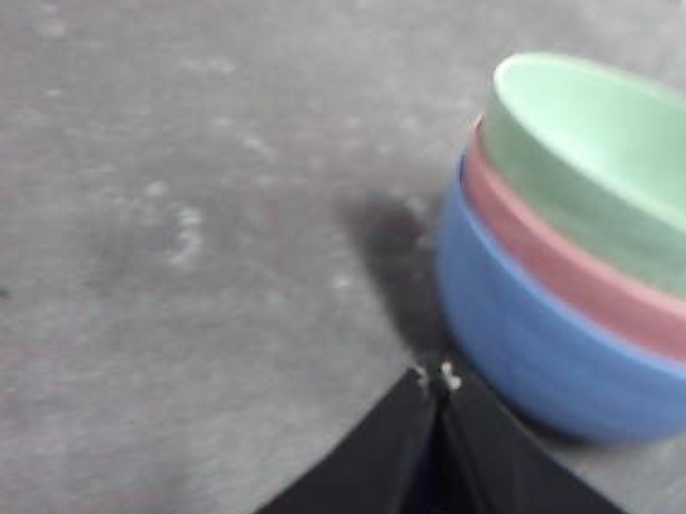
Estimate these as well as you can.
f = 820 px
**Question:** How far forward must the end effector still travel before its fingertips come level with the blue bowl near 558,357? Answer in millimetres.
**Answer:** 128 mm

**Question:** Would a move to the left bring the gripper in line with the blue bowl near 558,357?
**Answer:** no

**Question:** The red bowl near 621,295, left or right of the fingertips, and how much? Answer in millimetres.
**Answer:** right by 56 mm

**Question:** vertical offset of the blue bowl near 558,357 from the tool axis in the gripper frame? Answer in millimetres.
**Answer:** down by 70 mm

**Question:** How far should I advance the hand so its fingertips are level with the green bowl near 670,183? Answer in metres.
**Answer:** 0.245 m

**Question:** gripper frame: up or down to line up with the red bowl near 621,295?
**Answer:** down

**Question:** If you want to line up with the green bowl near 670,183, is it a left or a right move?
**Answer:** right

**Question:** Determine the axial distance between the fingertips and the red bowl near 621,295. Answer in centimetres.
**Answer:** 11.1 cm

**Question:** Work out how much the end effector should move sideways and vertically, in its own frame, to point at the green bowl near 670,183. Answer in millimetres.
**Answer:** right by 107 mm / down by 47 mm

